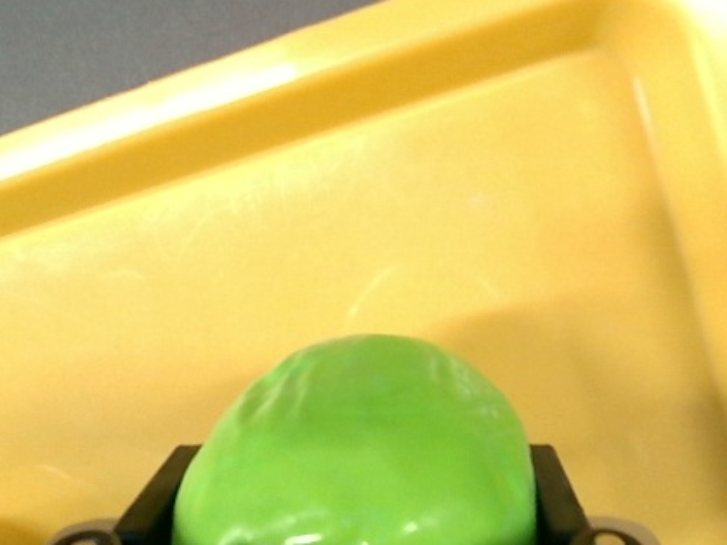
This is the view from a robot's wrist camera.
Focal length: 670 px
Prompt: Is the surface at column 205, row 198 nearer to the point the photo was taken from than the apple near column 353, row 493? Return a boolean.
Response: False

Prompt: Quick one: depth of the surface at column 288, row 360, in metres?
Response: Approximately 0.143 metres.

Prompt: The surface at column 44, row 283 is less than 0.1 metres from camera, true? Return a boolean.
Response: False

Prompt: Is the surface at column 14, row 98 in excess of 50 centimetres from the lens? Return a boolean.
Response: False

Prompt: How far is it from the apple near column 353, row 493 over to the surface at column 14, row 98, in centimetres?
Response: Approximately 18.2 centimetres.

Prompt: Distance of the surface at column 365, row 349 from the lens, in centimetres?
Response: Approximately 14.0 centimetres.

